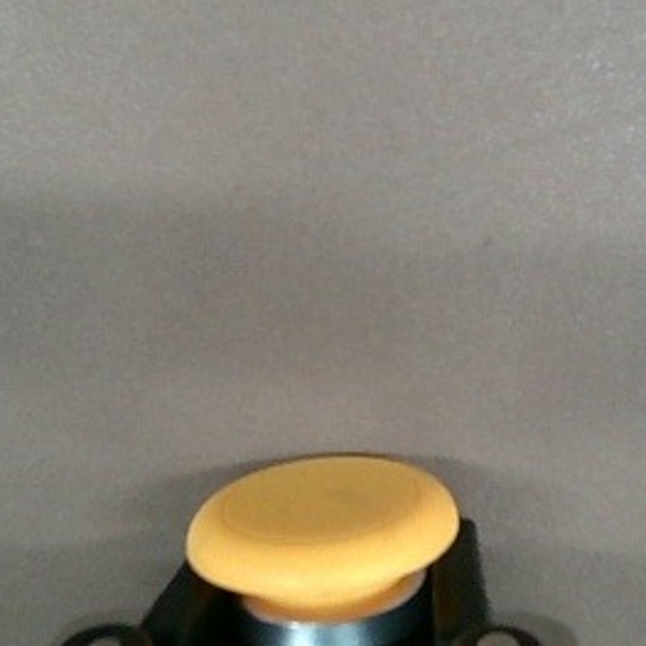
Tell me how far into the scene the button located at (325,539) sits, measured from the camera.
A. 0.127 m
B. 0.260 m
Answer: A
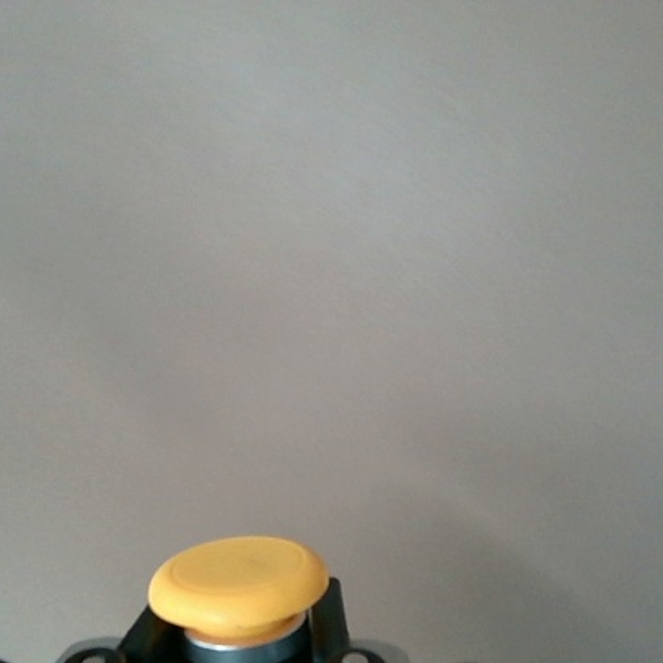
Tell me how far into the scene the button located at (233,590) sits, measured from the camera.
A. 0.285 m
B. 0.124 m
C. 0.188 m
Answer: B
